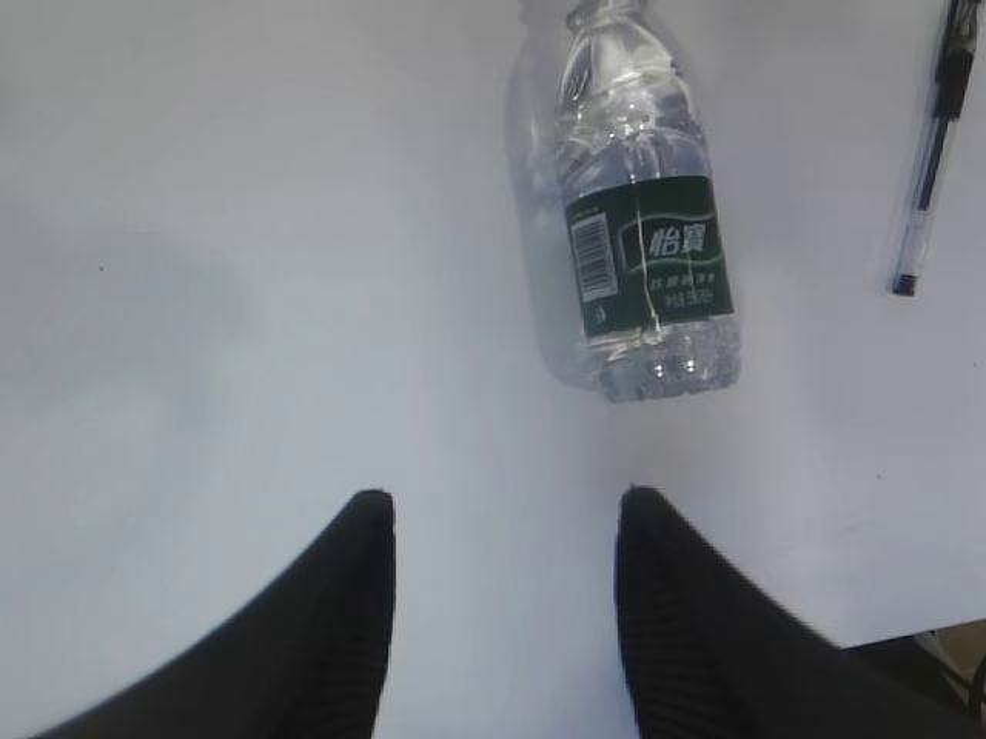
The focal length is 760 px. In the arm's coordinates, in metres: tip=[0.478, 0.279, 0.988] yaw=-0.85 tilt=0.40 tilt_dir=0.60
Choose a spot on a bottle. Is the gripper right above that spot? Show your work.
Bottle: at (632, 157)
Spot straight below the gripper: (475, 432)
Gap right in the picture: about 0.057 m
Gap up in the picture: about 0.107 m
Picture right, in the arm's axes = (cos(yaw), sin(yaw)) = (cos(-0.85), sin(-0.85)) = (0.660, -0.751)
Picture up, in the arm's axes = (-sin(yaw), cos(yaw)) = (0.751, 0.660)
Move = gap right * picture right + gap up * picture up = 0.057 * (0.660, -0.751) + 0.107 * (0.751, 0.660) = (0.118, 0.028) m
Goal = tip + move = (0.478, 0.279) + (0.118, 0.028) = (0.596, 0.307) m
Distance to move = sqrt(0.118^2 + 0.028^2) = 0.121 m
Lined up (within 0.02 m)? 0.121 >= 0.02, so no
